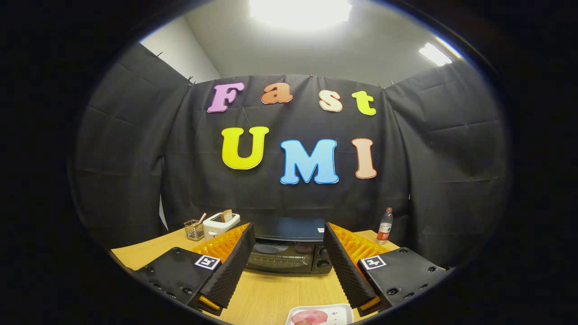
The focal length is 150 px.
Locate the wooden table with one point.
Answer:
(271, 293)

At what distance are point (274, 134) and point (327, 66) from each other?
1.88 metres

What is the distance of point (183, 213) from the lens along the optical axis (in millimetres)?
766

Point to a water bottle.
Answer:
(385, 226)

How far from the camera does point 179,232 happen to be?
561 millimetres

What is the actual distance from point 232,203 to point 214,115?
2.413 ft

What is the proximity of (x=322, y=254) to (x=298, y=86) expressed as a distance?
1211mm

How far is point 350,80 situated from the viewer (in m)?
1.05

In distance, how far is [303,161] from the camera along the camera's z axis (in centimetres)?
87.4

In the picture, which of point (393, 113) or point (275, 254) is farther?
point (393, 113)

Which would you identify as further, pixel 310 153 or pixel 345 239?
pixel 310 153

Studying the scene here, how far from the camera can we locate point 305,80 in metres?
1.03

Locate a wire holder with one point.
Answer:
(194, 229)

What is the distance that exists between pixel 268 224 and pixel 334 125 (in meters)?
0.81

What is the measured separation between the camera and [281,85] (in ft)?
3.30

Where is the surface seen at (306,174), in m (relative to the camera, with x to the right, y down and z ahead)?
(0.080, 0.040, 0.859)

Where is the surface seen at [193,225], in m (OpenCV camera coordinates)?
(-0.480, 0.320, 0.547)

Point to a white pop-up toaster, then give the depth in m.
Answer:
(220, 224), 0.495 m

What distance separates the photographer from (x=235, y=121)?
3.030 feet

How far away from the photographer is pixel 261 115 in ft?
3.08

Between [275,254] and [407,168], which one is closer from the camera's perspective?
[275,254]

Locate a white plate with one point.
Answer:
(336, 311)

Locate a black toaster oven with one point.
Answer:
(289,250)
